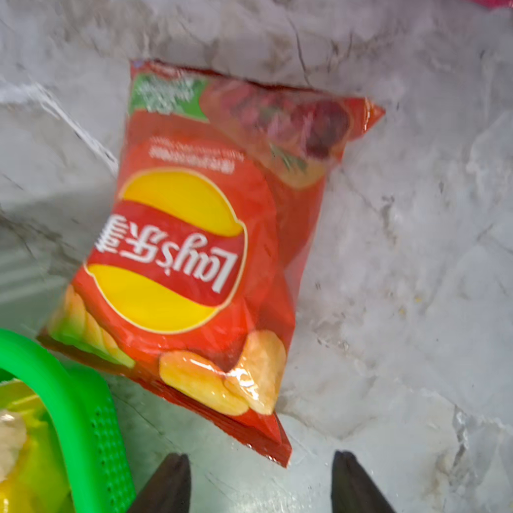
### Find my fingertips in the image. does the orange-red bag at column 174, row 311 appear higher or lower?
In the image, the orange-red bag at column 174, row 311 appears higher than the fingertips.

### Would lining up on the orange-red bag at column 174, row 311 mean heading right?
No.

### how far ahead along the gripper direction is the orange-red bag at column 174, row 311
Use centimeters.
Around 8.0 cm to go.

